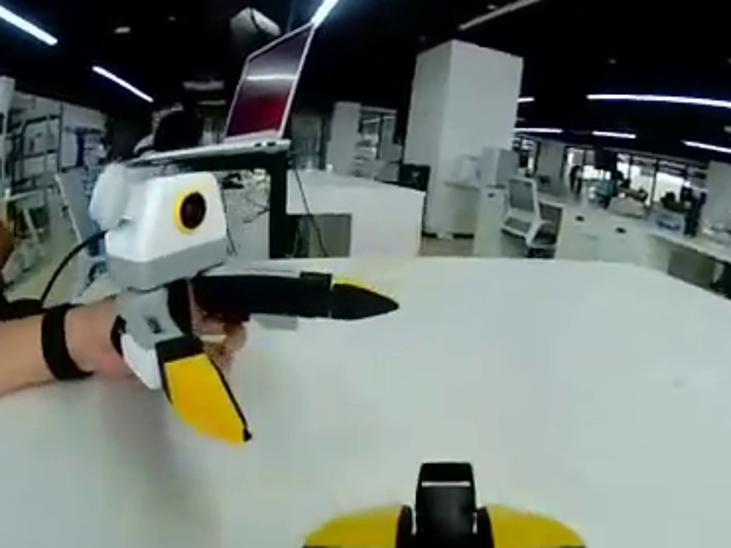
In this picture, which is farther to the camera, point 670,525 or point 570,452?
point 570,452

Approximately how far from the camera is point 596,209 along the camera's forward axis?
9.534 ft

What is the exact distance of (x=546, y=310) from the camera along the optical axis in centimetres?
49.4

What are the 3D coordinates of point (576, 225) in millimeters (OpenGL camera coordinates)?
(1575, 408, -2876)

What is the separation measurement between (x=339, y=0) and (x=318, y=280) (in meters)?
4.66

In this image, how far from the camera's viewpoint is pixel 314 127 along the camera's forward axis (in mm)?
5919

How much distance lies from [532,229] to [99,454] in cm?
347.6

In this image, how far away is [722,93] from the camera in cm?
311.1

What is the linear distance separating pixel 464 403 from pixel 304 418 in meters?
0.12

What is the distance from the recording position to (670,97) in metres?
3.69

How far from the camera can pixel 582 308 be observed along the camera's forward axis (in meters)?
0.52

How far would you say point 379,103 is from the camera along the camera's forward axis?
586.0 cm

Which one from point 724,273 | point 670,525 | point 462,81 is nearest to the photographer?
point 670,525

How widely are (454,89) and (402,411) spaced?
16.306 ft

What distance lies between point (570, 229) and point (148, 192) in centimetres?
320.7

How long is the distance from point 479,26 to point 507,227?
2.60 m

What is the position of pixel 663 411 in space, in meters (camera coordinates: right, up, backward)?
(0.241, -0.108, -0.264)

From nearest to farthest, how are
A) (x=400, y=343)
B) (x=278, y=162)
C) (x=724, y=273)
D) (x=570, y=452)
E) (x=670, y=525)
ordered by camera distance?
(x=670, y=525)
(x=570, y=452)
(x=400, y=343)
(x=278, y=162)
(x=724, y=273)

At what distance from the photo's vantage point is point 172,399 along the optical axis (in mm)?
167

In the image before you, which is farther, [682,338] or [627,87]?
[627,87]

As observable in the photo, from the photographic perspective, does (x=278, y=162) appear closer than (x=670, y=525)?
No

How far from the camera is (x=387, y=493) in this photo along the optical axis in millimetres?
198

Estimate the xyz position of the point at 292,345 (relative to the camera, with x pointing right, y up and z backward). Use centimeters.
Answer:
(-6.6, -6.3, -36.8)
